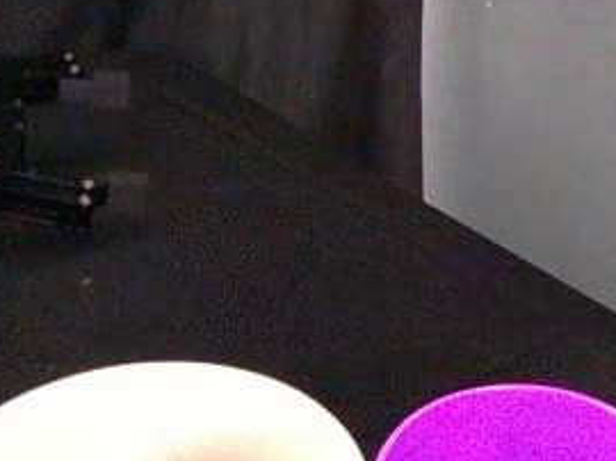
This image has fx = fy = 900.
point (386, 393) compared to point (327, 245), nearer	point (386, 393)
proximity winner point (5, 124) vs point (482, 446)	point (482, 446)
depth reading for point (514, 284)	54.1 cm
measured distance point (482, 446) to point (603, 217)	76.6 cm
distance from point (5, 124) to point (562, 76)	60.1 cm
